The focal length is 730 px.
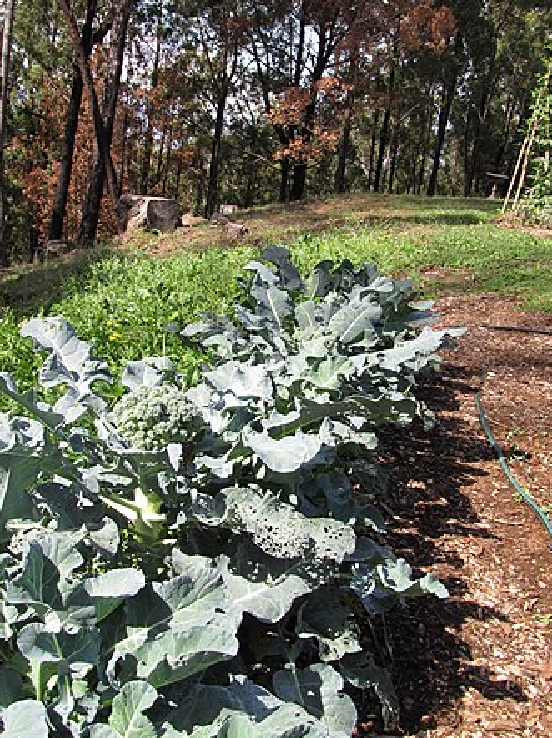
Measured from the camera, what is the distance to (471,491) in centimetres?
334

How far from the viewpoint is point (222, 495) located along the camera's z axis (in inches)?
66.8

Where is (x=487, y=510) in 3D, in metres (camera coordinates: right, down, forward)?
(0.92, 0.61, 3.18)

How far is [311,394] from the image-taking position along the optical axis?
2.10 metres

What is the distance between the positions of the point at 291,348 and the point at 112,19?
1338 centimetres

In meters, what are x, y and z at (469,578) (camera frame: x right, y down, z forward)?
(0.70, 0.76, 2.66)

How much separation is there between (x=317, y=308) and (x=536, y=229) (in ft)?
29.2

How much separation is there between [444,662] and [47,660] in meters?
1.45

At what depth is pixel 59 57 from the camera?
2139 cm

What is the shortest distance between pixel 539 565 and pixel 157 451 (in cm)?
179

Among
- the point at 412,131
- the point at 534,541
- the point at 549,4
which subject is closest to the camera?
the point at 534,541

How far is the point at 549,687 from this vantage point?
2199mm

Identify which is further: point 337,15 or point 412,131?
point 412,131

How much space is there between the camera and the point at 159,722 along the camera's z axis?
4.25 feet

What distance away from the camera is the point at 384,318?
3.84m

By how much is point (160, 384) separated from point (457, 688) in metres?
1.25

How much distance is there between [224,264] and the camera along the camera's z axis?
24.7 ft

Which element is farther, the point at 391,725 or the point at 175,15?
the point at 175,15

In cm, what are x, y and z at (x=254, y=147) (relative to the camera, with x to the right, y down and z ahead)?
(-77, -782, 2568)

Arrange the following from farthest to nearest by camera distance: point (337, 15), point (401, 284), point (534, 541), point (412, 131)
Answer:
1. point (412, 131)
2. point (337, 15)
3. point (401, 284)
4. point (534, 541)

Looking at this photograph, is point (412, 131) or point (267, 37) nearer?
point (267, 37)

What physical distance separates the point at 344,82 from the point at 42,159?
1198 cm

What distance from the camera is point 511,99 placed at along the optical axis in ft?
92.0
